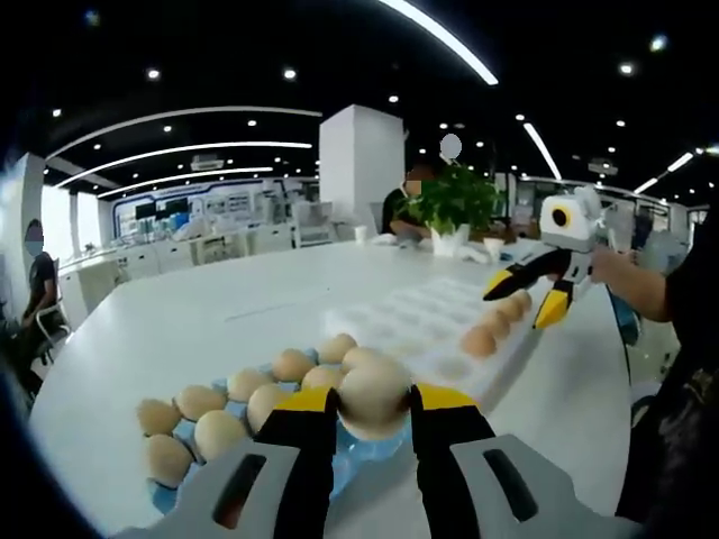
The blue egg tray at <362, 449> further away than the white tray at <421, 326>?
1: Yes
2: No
2

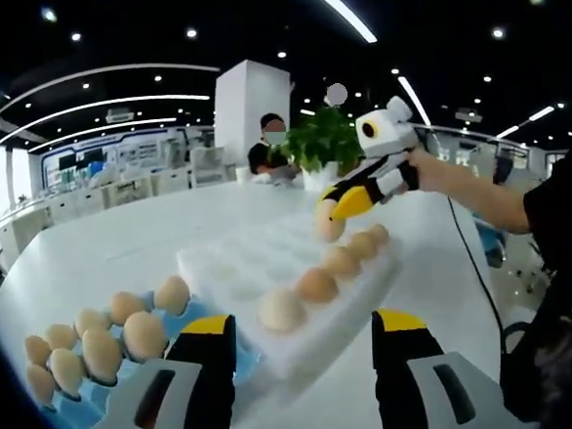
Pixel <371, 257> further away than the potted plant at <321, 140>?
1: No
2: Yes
1

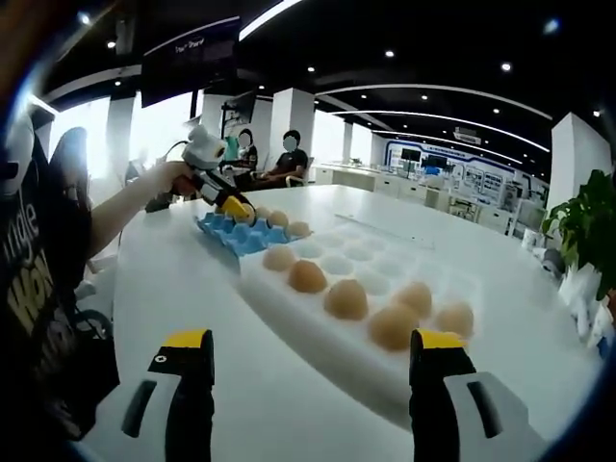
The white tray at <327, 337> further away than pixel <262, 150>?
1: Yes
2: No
2

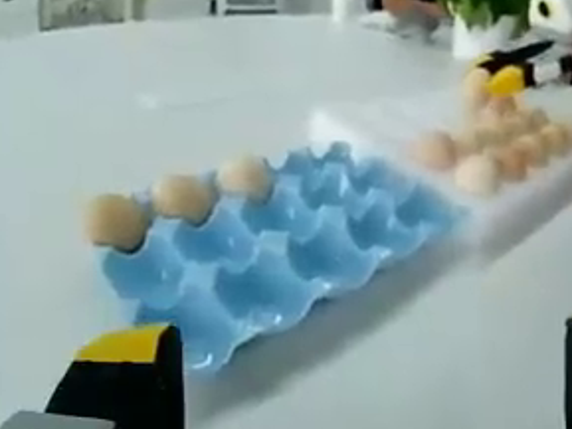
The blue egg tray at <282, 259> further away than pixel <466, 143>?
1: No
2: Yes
1

